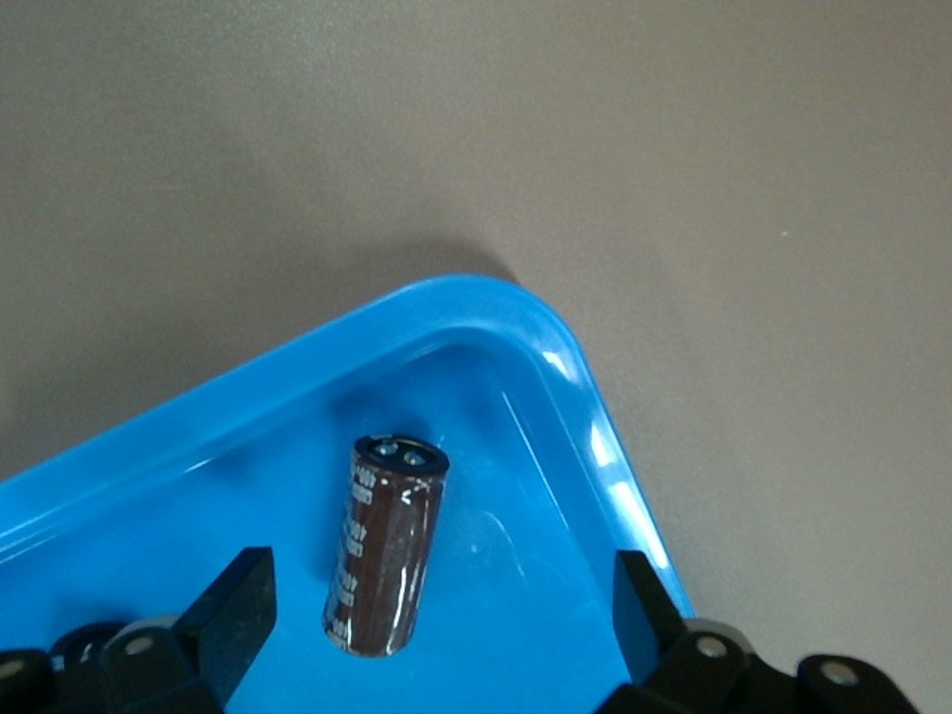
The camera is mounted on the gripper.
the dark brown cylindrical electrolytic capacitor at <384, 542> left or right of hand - left
